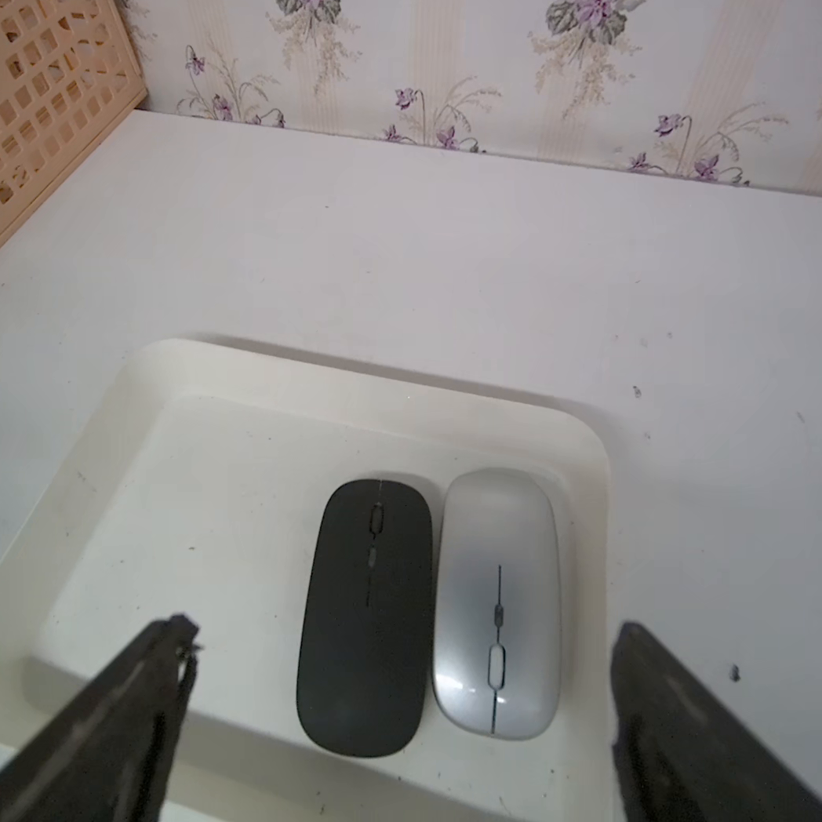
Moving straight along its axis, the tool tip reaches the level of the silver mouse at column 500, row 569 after 11.8cm.
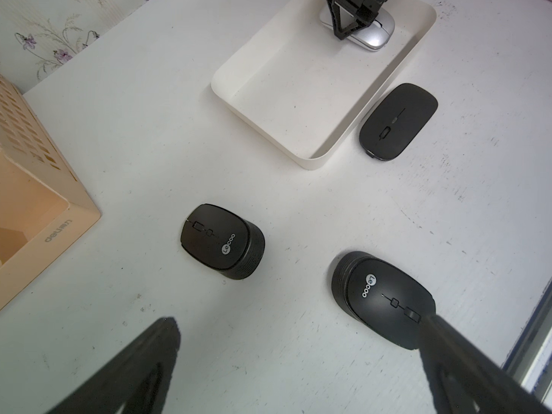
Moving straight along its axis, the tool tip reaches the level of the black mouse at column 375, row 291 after 10.4cm.
